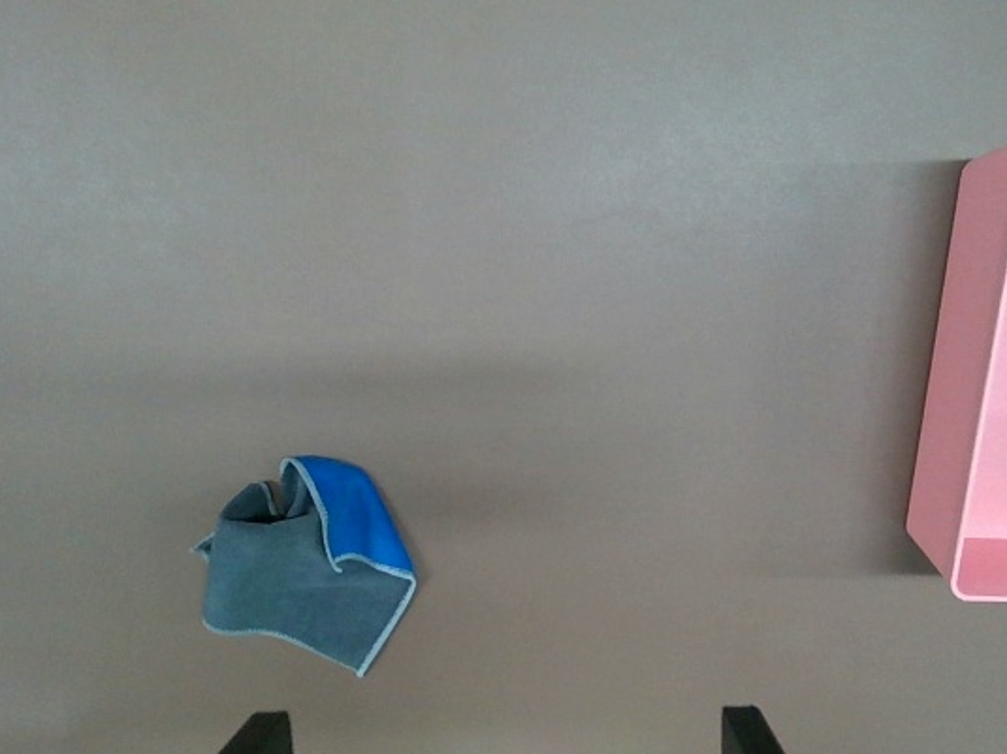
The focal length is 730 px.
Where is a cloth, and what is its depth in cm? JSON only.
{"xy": [311, 565], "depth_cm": 61.5}
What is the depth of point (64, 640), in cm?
67.1
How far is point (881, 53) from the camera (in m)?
0.522
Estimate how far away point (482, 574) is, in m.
0.640
